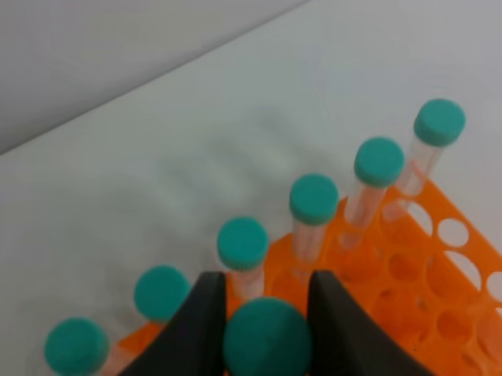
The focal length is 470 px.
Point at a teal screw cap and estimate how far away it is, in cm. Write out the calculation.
Position in the image: (314, 192)
Opposite edges: (314, 174), (314, 225)
Size in the image = 225 − 174 = 51 px
Physical size ≈ 2.1 cm
Depth = focal length × physical size ÷ size in the image = 470 × 2.1 ÷ 51 = 19.4 cm
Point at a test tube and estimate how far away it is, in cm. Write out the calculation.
Position in the image: (243, 238)
Opposite edges: (220, 258), (264, 258)
Size in the image = 264 − 220 = 44 px
Physical size ≈ 1.7 cm
Depth = focal length × physical size ÷ size in the image = 470 × 1.7 ÷ 44 = 18.2 cm
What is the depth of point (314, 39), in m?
0.391
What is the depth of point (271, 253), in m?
0.247
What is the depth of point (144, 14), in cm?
33.6
